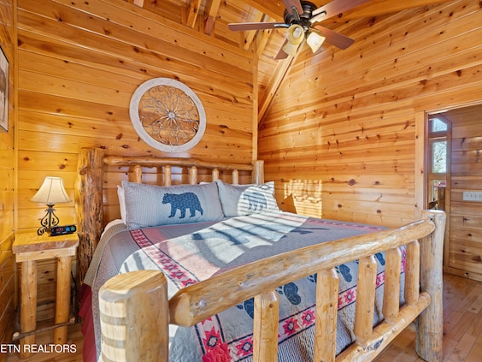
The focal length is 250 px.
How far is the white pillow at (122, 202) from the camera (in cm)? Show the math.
Endpoints: (120, 185), (123, 222)
Physical size ≈ 30.7 cm
Size in the image = √((123 − 120)² + (222 − 185)²) = 37 px
Distance = focal length × physical size / size in the image = 250 × 30.7 / 37 = 207.4 cm
